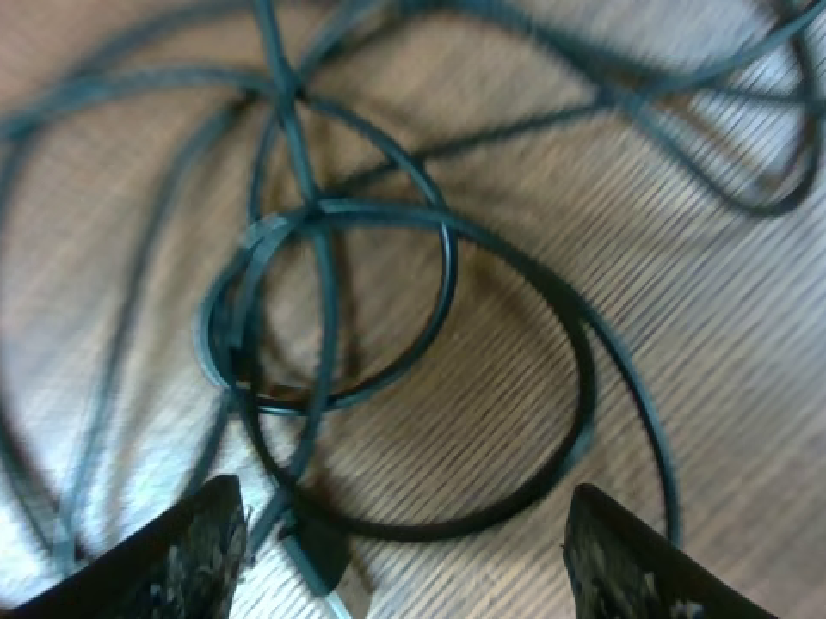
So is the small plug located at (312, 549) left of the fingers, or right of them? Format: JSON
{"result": "left"}

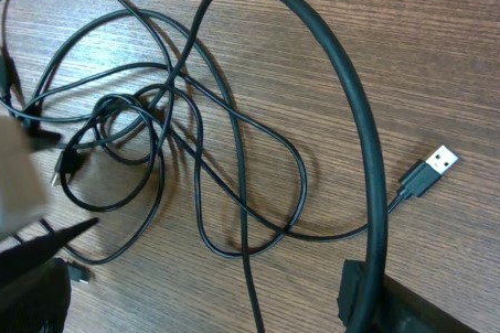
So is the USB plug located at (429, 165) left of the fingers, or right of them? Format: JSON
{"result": "right"}

